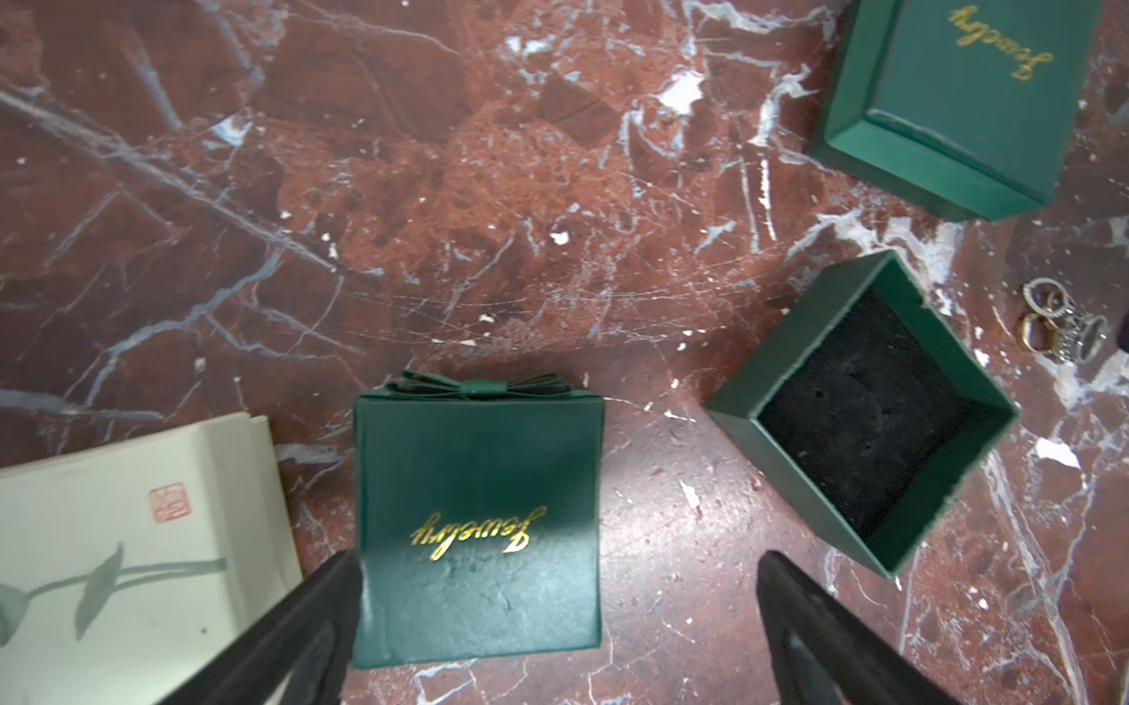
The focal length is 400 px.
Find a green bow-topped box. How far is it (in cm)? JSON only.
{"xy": [476, 456], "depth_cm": 13.4}
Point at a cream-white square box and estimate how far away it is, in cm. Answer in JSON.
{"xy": [147, 539], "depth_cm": 10.5}
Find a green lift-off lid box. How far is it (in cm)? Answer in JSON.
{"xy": [860, 409], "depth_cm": 15.8}
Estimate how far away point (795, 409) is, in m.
0.154
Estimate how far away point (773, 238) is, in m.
0.172
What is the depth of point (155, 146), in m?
0.139
